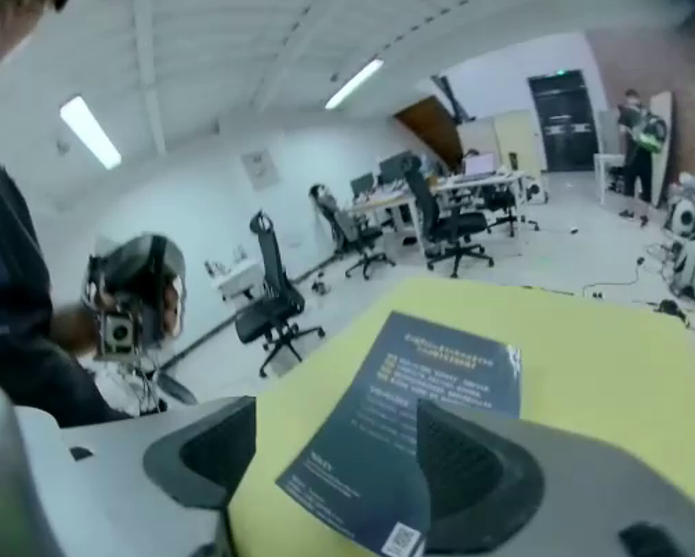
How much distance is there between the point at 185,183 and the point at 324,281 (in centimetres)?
253.9

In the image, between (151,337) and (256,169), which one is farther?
(256,169)

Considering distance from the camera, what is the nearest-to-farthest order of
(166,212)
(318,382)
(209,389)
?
(318,382) < (209,389) < (166,212)

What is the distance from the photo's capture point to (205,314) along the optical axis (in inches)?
108.93

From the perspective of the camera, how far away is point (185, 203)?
2460mm

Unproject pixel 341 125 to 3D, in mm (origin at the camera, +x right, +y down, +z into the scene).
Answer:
(-72, -3152, 3846)

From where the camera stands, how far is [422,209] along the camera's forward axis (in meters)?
1.904

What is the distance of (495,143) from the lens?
3975mm

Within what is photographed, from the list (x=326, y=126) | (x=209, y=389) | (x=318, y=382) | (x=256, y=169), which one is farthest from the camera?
(x=326, y=126)

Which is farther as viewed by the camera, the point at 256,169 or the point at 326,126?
the point at 326,126

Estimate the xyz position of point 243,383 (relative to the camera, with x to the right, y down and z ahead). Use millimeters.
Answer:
(-972, 976, 1667)

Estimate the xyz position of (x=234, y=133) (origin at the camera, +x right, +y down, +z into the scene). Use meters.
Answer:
(-1.696, -2.303, 2.678)

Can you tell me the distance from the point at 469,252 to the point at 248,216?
2998 millimetres

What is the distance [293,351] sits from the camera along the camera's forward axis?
1.677 m

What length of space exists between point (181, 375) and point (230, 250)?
1935 mm

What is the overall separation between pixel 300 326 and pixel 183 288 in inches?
80.89

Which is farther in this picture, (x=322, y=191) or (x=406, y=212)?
(x=406, y=212)

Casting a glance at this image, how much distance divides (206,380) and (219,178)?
9.202 ft

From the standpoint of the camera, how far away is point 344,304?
2239mm

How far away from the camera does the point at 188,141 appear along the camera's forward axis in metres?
2.354

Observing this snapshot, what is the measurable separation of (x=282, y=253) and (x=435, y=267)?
2357mm

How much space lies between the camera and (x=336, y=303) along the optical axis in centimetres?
234.4

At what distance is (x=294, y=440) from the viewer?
0.248 meters
